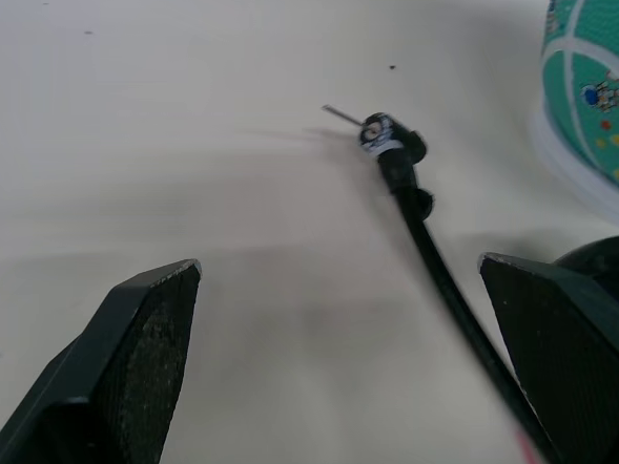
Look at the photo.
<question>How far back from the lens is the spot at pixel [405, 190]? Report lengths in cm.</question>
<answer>15.7</answer>
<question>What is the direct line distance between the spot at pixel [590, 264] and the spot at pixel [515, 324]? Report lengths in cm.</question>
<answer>6.7</answer>
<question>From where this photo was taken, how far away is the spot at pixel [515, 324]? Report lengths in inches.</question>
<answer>3.5</answer>
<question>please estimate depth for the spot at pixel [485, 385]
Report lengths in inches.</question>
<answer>5.2</answer>
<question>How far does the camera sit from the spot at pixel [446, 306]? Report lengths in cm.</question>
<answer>14.5</answer>
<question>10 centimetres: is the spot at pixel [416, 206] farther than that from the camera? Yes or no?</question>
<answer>yes</answer>
